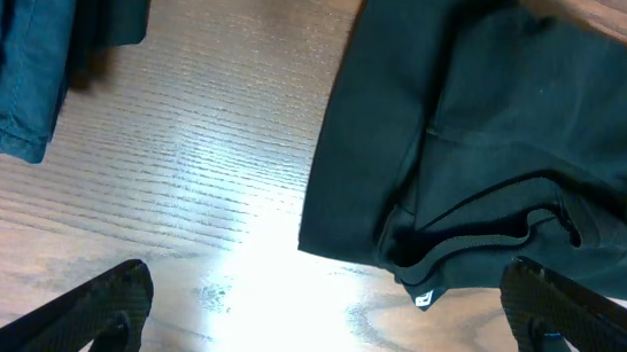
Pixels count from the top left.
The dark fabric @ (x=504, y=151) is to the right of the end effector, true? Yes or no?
Yes.
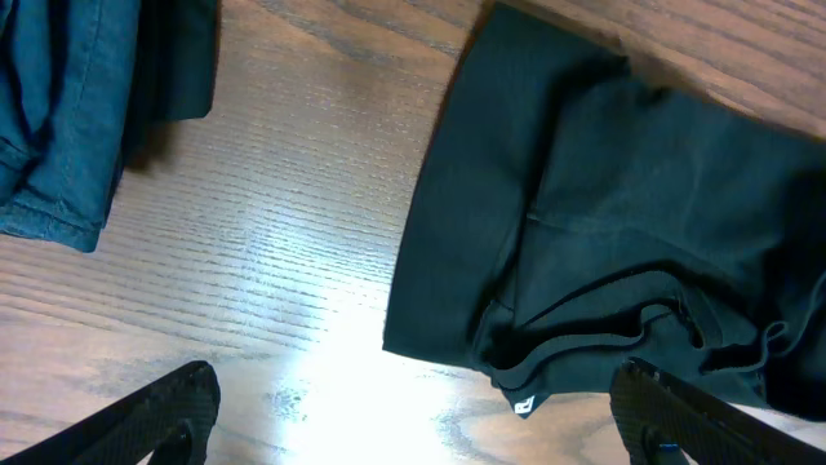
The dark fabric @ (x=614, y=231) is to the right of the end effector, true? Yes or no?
Yes.
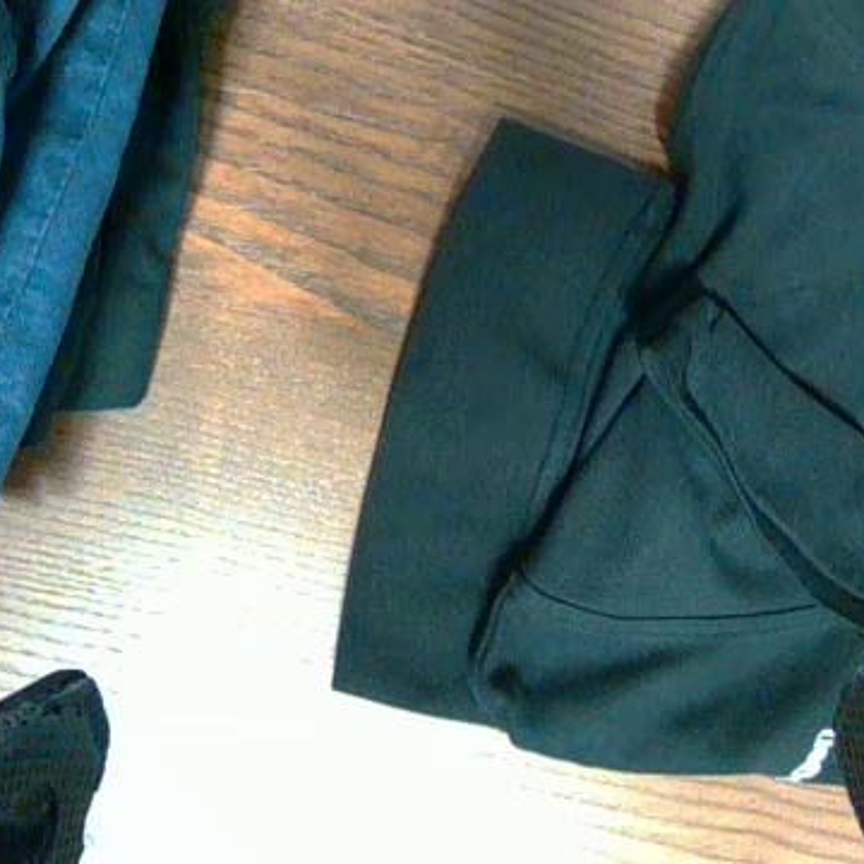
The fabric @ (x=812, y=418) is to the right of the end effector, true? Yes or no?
Yes.
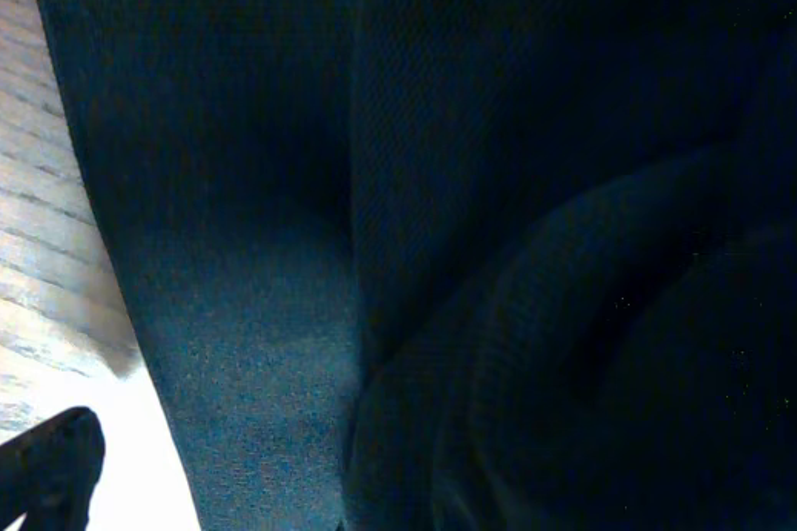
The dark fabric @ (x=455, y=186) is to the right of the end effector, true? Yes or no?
Yes.
